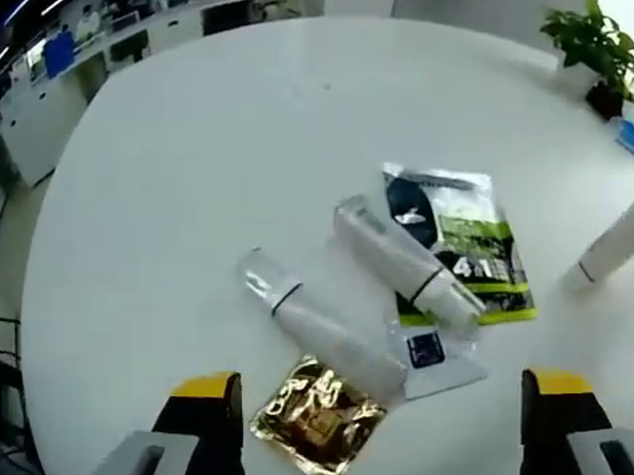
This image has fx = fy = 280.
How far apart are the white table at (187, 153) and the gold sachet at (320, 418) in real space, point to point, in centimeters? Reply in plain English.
As the crow flies, the white table at (187, 153) to the gold sachet at (320, 418) is 29.5 centimeters.

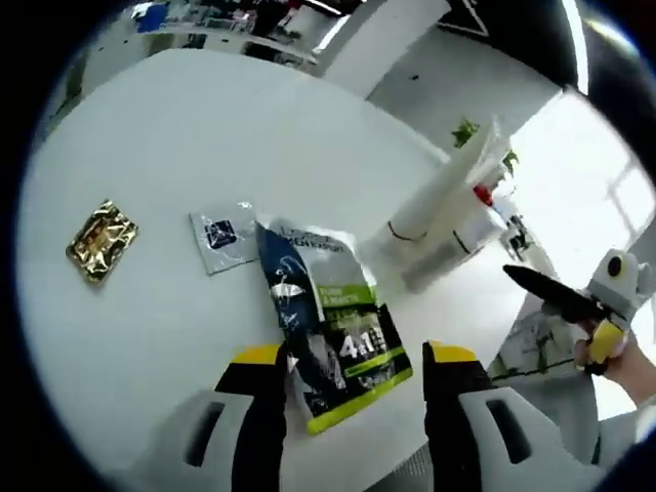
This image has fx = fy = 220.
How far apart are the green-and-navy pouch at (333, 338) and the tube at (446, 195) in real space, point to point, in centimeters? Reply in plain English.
As the crow flies, the green-and-navy pouch at (333, 338) to the tube at (446, 195) is 15.6 centimeters.

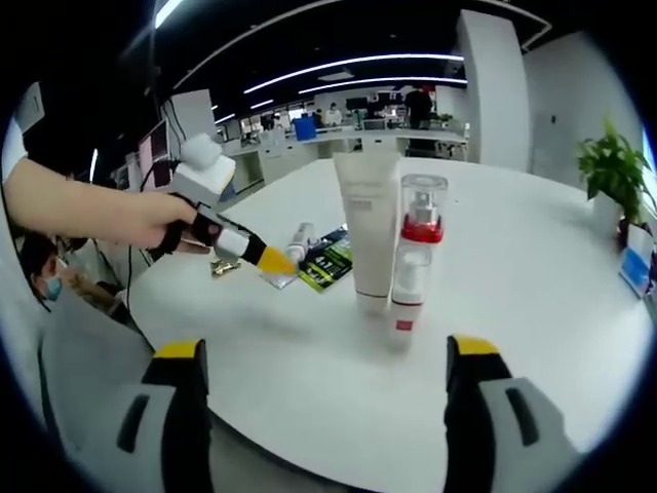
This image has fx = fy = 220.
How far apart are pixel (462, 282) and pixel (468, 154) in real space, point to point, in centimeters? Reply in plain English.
As the crow flies, pixel (462, 282) to pixel (468, 154) is 286.8 centimeters.

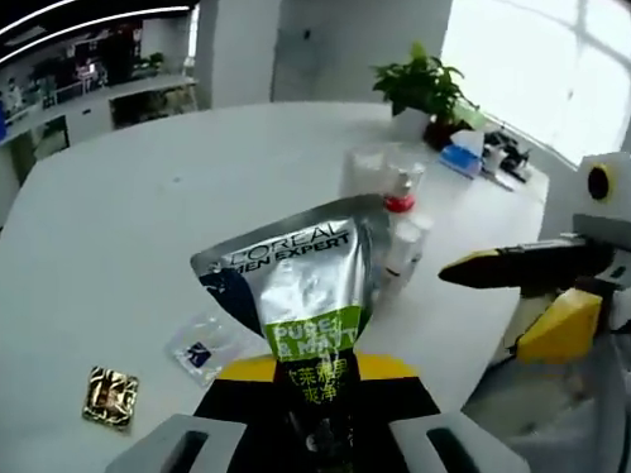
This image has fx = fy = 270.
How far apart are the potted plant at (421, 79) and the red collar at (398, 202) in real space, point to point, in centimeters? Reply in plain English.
As the crow flies, the potted plant at (421, 79) to the red collar at (398, 202) is 83.3 centimeters.

